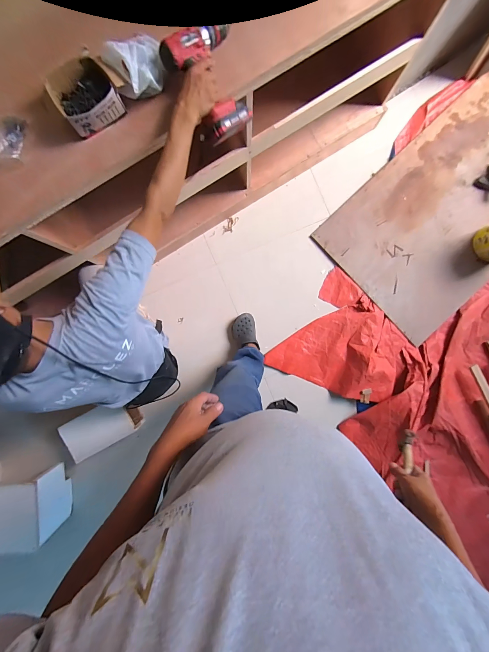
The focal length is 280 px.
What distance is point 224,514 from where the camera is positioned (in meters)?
0.219

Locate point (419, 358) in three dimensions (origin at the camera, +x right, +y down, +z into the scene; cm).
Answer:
(80.5, 15.0, 129.6)

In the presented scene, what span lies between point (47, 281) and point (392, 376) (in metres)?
1.430

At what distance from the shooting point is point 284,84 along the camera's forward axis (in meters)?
1.185

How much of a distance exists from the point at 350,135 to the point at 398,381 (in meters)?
1.119

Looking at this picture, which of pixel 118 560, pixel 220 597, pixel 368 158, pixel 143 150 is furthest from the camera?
pixel 368 158

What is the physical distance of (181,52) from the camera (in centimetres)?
61.1

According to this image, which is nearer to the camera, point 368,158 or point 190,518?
point 190,518

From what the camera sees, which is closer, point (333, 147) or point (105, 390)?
point (105, 390)

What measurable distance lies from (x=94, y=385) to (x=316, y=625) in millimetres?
714

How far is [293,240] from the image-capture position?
1.358 metres

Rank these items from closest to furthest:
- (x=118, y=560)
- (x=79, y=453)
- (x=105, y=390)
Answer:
(x=118, y=560) → (x=105, y=390) → (x=79, y=453)

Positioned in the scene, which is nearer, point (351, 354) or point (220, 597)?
point (220, 597)

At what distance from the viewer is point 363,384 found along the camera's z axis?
1.289 metres

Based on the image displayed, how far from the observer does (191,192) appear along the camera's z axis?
1.065 metres

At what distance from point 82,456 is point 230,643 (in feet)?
4.320

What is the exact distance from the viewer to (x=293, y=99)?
1.221 meters

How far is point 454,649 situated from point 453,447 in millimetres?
1473

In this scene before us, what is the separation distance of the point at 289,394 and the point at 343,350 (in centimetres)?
33.1

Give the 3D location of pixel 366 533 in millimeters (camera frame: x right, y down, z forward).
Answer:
(94, 160, 217)

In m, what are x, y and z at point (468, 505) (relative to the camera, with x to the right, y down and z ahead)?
(1.083, 0.865, 1.359)

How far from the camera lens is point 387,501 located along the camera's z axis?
0.265 meters

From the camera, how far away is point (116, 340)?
2.148 ft
